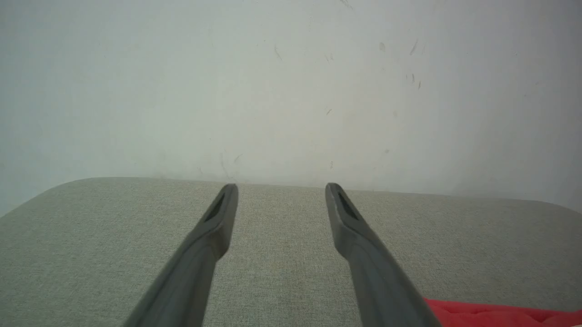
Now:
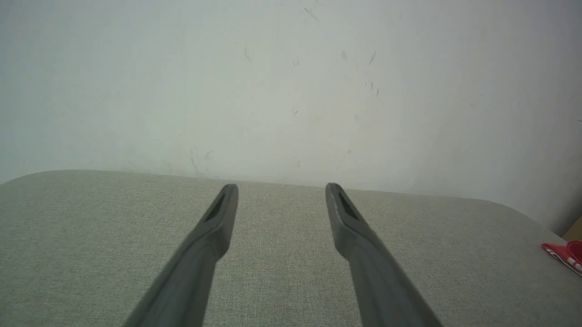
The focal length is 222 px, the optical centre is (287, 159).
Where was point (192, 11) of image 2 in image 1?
[220, 10]
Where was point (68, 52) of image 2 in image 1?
[99, 60]
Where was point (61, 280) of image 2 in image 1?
[99, 302]
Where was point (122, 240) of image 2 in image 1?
[159, 255]
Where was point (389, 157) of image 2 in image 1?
[431, 157]
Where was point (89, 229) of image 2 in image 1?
[126, 242]
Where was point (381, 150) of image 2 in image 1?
[422, 149]
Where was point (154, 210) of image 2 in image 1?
[190, 220]
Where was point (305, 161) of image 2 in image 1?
[339, 162]
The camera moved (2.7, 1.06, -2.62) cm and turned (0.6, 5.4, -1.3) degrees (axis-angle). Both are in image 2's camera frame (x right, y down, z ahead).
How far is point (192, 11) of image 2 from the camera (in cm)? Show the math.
Match in image 1: (220, 10)
Lens distortion: small
With the camera's turn undone = (220, 10) rotated by (-0.6, -5.4, 1.3) degrees = (201, 7)
Disparity in x = 201 - 192 = 9 px, too small to triangulate
Depth: about 41.0 cm
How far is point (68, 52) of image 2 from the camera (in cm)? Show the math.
Match in image 1: (99, 60)
Lens distortion: too large to triangulate
Depth: about 42.2 cm
